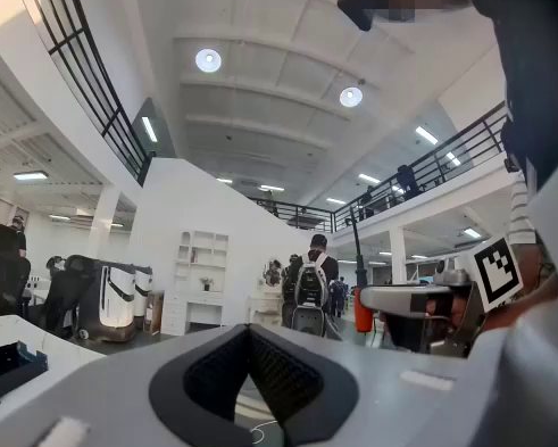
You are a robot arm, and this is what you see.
<question>How much distance separates the camera from the point at (319, 222) (meters)? No need to be exact.</question>
<answer>6.5</answer>
<question>For the log: distance between the point at (319, 222) and the point at (248, 180) (meters)? No need to be exact.</question>
<answer>4.0</answer>
<question>How far from the point at (404, 185) is the point at (227, 166) (meters)? No need to be exact.</question>
<answer>6.5</answer>
<question>Determine the distance from the point at (225, 189) to the point at (117, 126). Measure in meters. No need to be exact.</question>
<answer>2.5</answer>
